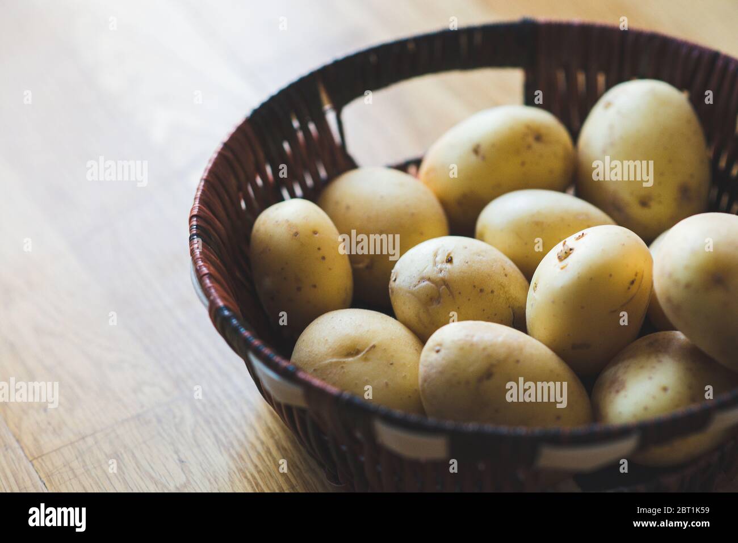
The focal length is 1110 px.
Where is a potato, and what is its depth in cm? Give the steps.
Location: (498, 378)
Opposite edges: (420, 358), (588, 402)
Size in the image = sqrt((588 - 420)^2 + (402 - 358)^2) = 174 px
Real size: about 7.2 cm
Distance from the camera = focal length * real size / size in the image = 1110 * 7.2 / 174 = 45.9 cm
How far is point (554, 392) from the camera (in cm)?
46.3
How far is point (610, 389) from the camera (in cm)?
47.8
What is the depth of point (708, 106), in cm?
59.3
